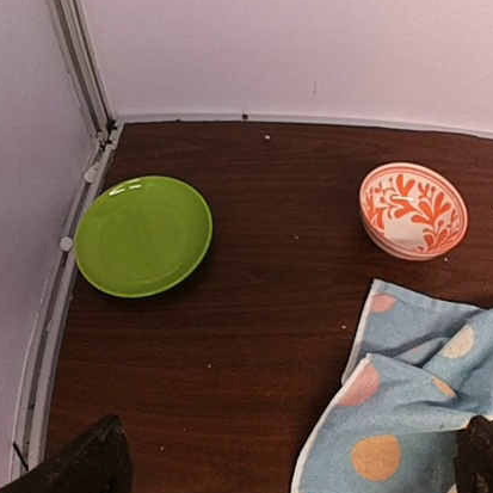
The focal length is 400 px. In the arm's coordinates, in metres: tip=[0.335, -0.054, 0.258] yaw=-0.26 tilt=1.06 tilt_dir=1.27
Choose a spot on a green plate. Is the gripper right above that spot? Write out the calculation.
Green plate: pixel (142, 236)
Going straight down, the gripper lands at: (273, 477)
Offset right in the image ≈ -0.146 m
Offset up in the image ≈ 0.229 m
Image right, in the arm's axes = (cos(yaw), sin(yaw)) = (cos(-0.26), sin(-0.26)) = (0.966, -0.257)
Image up, in the arm's axes = (-sin(yaw), cos(yaw)) = (0.257, 0.966)
Move = offset right * image right + offset up * image up = -0.146 * (0.966, -0.257) + 0.229 * (0.257, 0.966) = (-0.082, 0.259) m
Goal = tip + move = (0.335, -0.054) + (-0.082, 0.259) = (0.253, 0.205) m
Length of the move = sqrt((-0.082)^2 + 0.259^2) = 0.272 m
Lined up (within 0.02 m)? 0.272 >= 0.02, so no
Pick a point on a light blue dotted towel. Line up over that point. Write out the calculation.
Light blue dotted towel: pixel (435, 364)
Going straight down, the gripper lands at: (273, 477)
Offset right in the image ≈ 0.140 m
Offset up in the image ≈ 0.091 m
Image right, in the arm's axes = (cos(yaw), sin(yaw)) = (cos(-0.26), sin(-0.26)) = (0.966, -0.257)
Image up, in the arm's axes = (-sin(yaw), cos(yaw)) = (0.257, 0.966)
Move = offset right * image right + offset up * image up = 0.140 * (0.966, -0.257) + 0.091 * (0.257, 0.966) = (0.159, 0.052) m
Goal = tip + move = (0.335, -0.054) + (0.159, 0.052) = (0.494, -0.002) m
Length of the move = sqrt(0.159^2 + 0.052^2) = 0.167 m
Lined up before the move (within 0.02 m)? 0.167 >= 0.02, so no
